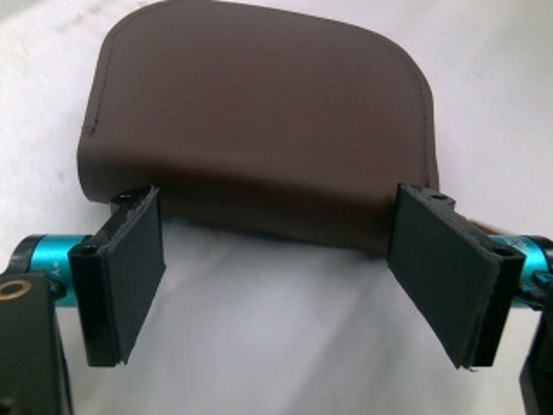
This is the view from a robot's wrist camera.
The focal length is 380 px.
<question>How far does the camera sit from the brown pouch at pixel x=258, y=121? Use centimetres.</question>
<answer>Maybe 9.9cm.</answer>
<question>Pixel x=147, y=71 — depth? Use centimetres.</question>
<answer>Maybe 10.1cm.</answer>
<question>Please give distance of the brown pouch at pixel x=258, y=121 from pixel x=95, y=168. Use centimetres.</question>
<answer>Estimated: 4.3cm.</answer>
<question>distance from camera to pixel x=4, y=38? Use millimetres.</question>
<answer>Close to 153mm.</answer>
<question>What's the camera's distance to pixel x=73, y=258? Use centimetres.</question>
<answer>It's roughly 6.2cm from the lens.</answer>
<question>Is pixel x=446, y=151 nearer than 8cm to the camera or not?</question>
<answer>no</answer>
